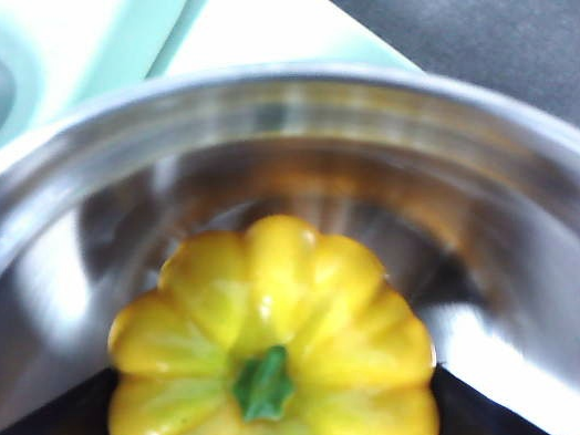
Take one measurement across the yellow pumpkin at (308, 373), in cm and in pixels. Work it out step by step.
True size ≈ 6.7 cm
Opposite edges: (121, 373), (431, 373)
Size in pixels = 431 − 121 = 310 px
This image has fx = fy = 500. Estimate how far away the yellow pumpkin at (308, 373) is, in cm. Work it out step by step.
Depth = focal length × true size / size in pixels = 500 × 6.7 / 310 = 10.8 cm
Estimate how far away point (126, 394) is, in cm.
10.5
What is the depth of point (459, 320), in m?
0.17
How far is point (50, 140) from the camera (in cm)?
10.7
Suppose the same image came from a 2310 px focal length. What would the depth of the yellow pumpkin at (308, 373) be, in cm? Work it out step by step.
Depth = focal length × true size / size in pixels = 2310 × 6.7 / 310 = 49.9 cm
